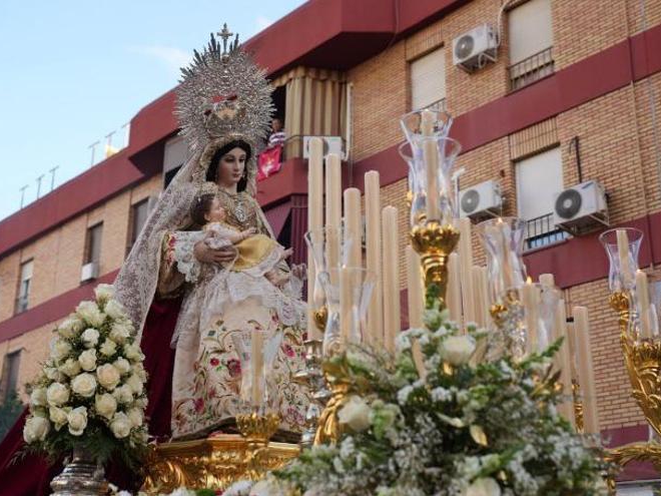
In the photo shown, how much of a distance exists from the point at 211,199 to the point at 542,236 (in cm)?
814

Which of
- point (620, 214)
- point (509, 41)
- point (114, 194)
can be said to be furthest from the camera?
point (114, 194)

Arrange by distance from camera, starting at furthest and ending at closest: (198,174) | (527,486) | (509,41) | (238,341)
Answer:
(509,41), (198,174), (238,341), (527,486)

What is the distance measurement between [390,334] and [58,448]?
6.01 feet

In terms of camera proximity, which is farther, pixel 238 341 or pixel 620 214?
pixel 620 214

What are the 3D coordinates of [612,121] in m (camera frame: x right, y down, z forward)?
(3.53, -1.58, 12.49)

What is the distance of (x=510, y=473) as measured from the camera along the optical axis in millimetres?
2270

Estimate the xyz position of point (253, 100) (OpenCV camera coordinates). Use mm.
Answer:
(-482, -927, 6189)

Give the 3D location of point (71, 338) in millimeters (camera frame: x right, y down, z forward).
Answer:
(-1172, 408, 4418)

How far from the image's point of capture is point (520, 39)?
14299mm

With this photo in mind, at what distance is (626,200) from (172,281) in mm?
7998

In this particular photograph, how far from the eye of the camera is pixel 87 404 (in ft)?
14.0

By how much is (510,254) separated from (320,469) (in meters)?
0.97

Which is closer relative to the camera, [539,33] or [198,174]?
[198,174]

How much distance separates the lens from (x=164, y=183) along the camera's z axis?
18841 millimetres

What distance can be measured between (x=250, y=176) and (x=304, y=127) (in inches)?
400

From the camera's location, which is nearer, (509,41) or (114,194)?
(509,41)

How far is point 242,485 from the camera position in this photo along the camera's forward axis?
311 centimetres

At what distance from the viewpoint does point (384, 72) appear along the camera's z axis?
1611cm

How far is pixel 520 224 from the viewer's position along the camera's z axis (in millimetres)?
3071

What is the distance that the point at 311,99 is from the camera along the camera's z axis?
16.5 metres

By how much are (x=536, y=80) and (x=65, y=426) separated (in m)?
10.6

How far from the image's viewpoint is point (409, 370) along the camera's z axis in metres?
2.45
